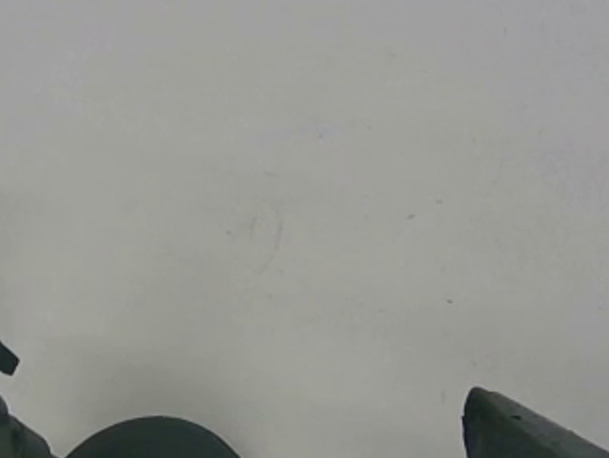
| the surface at <447, 63> / the surface at <21, 145> distance | 0.270 m |
| distance between the surface at <165, 199> and the surface at <228, 268> | 0.065 m |
| point-to-point distance the surface at <425, 193>–the surface at <99, 43> | 0.260 m |
